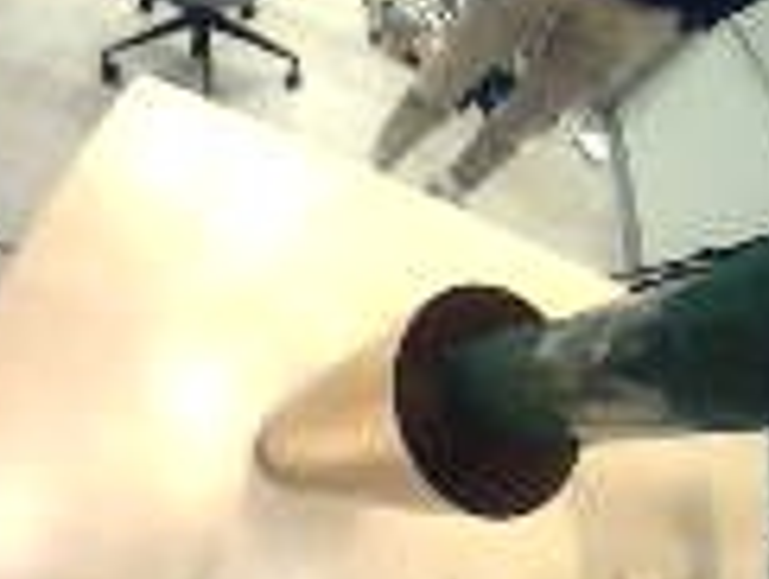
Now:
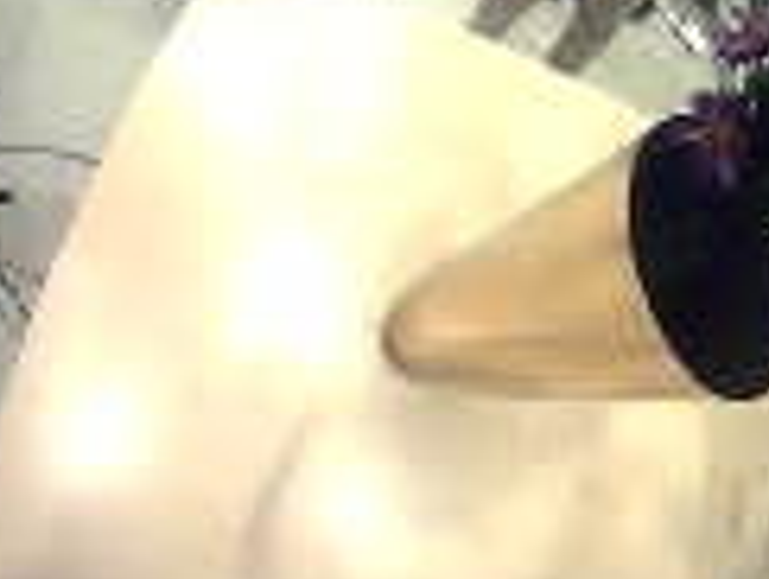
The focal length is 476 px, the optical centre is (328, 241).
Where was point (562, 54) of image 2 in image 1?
[464, 167]
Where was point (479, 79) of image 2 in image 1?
[366, 207]
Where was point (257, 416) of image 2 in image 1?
[143, 520]
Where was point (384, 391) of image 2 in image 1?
[257, 499]
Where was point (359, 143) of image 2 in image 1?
[249, 266]
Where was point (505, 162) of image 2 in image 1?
[385, 284]
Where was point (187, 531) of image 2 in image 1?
out of view
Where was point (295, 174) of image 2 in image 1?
[188, 294]
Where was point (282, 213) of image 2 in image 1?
[174, 329]
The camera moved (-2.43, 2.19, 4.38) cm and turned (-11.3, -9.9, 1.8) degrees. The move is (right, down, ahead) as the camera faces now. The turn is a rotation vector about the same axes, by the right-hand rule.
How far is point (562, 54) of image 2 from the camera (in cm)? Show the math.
Same point in image 1: (464, 167)
Lens distortion: too large to triangulate
Depth by eye ≈ 126.0 cm
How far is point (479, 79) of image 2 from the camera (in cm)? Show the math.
Same point in image 1: (366, 207)
Lens distortion: too large to triangulate
Depth by eye ≈ 47.8 cm
